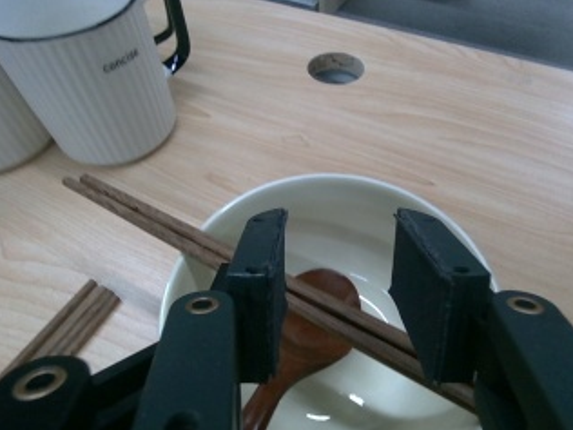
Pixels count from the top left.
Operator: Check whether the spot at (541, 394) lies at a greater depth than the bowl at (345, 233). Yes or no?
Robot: No.
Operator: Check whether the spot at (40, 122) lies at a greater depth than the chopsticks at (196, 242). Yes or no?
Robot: Yes.
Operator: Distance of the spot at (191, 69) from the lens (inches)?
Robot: 13.8
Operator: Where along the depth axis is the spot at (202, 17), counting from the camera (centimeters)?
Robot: 40.7
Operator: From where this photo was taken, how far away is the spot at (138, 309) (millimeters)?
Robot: 216
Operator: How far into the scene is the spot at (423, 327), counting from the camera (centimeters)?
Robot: 8.2
